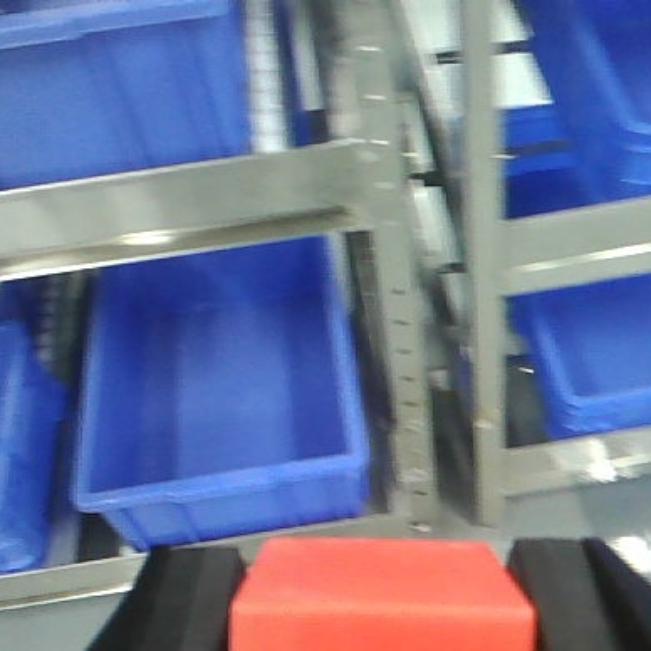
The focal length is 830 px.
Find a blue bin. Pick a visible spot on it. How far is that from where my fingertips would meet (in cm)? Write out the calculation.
Where the fingertips would meet: at (372, 581), depth: about 12.0 cm
Blue bin: at (223, 428), depth: about 121.7 cm
Ahead = object depth - fingertip depth = 121.7 - 12.0 = 109.7 cm
Right of the fingertips: about -21.6 cm
Down from the fingertips: about 5.0 cm
Total distance = sqrt(ahead^2 + right^2 + down^2) = sqrt(109.7^2 + (-21.6)^2 + 5.0^2) = 111.9 cm
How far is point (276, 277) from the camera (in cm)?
136.4
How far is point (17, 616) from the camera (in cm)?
124.7
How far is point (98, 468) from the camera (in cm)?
102.0
